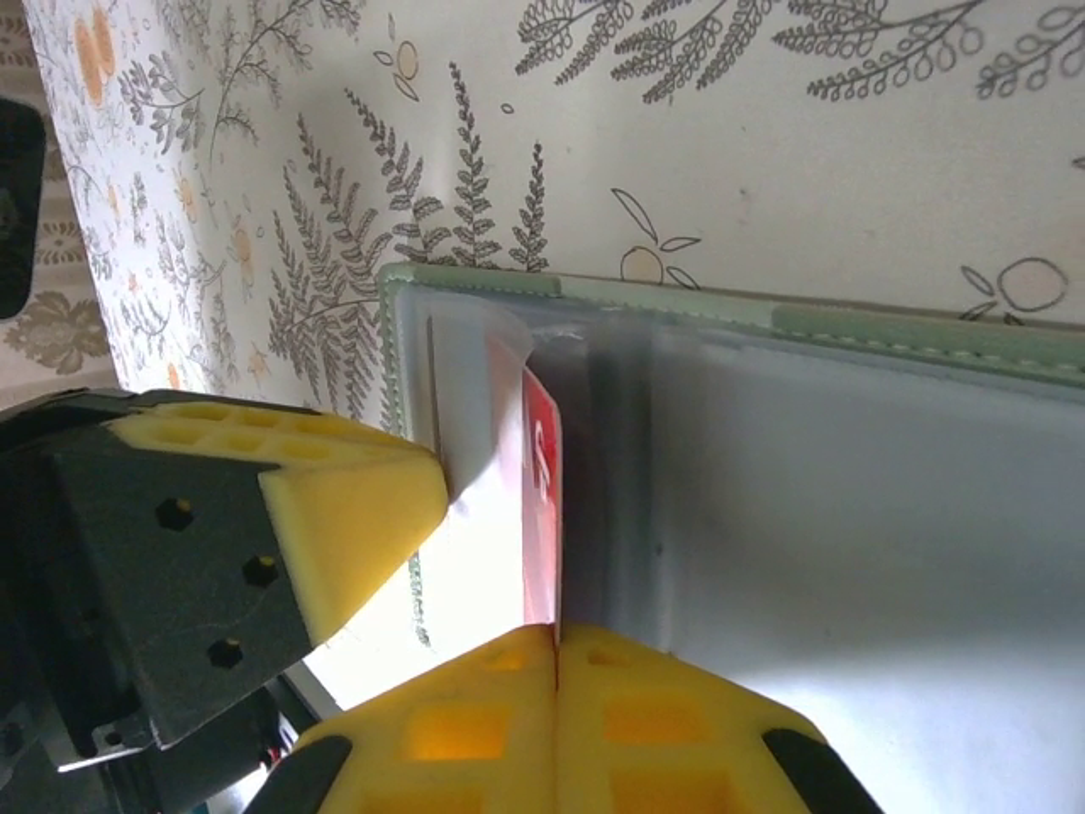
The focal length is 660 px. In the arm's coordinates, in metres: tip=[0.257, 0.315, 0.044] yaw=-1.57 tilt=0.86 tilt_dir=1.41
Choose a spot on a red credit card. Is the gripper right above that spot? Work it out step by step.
Red credit card: pixel (539, 407)
Going straight down, the gripper lands at: (688, 578)
Offset right in the image: about -0.017 m
Offset up in the image: about 0.030 m
Image right, in the arm's axes = (cos(yaw), sin(yaw)) = (cos(-1.57), sin(-1.57)) = (0.001, -1.000)
Image up, in the arm's axes = (-sin(yaw), cos(yaw)) = (1.000, 0.001)
Move = offset right * image right + offset up * image up = -0.017 * (0.001, -1.000) + 0.030 * (1.000, 0.001) = (0.030, 0.017) m
New position = tip + move = (0.257, 0.315) + (0.030, 0.017) = (0.287, 0.332) m
Length of the move = sqrt(0.030^2 + 0.017^2) = 0.034 m
Lined up (within 0.02 m)? 0.034 >= 0.02, so no
